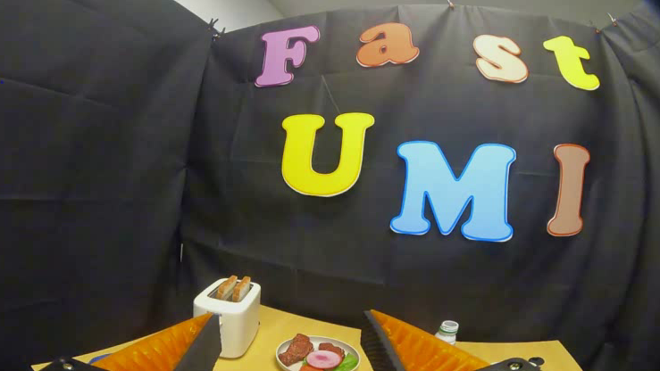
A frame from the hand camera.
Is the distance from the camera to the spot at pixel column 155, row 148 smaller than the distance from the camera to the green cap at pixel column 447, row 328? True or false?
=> False.
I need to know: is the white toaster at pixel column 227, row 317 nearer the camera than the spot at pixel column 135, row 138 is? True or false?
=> True.
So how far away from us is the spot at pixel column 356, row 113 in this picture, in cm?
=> That's 91.2cm.
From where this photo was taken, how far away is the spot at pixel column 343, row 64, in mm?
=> The camera is 951mm from the spot at pixel column 343, row 64.
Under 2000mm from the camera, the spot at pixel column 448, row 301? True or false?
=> True.
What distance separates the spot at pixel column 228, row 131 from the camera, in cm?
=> Around 108.7cm.
